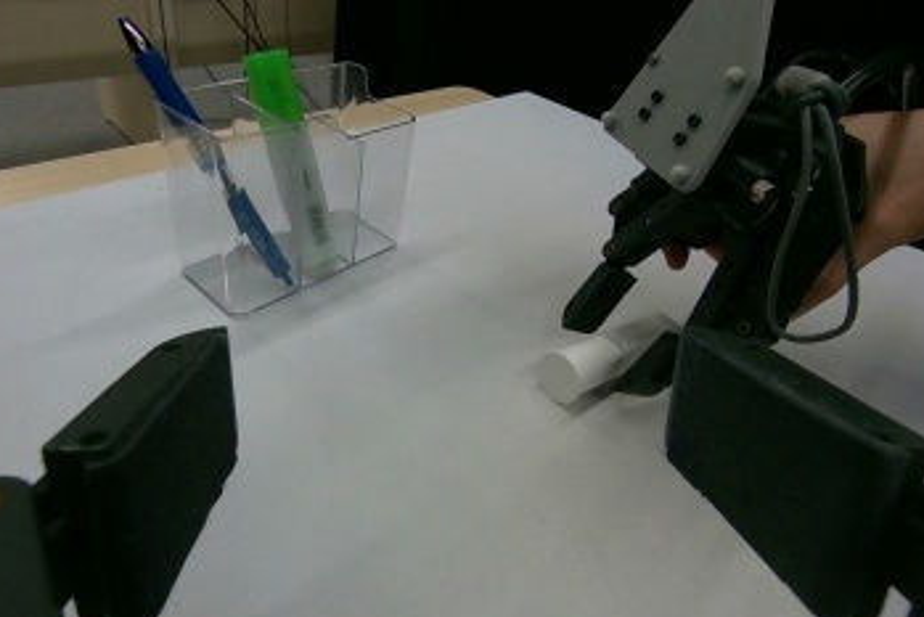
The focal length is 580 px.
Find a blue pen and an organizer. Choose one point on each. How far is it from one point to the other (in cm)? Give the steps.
Blue pen: pixel (149, 59), depth ≈ 25.6 cm
Organizer: pixel (215, 258), depth ≈ 29.0 cm
Difference in the image plane ≈ 8.8 cm
Depth difference = 29.0 − 25.6 = 3.4 cm
Straight-line distance = √(difference in the image plane² + depth difference²) = √(8.8² + 3.4²) = 9.4 cm
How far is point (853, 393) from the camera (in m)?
0.32
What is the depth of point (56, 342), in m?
0.28
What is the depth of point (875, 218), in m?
0.23
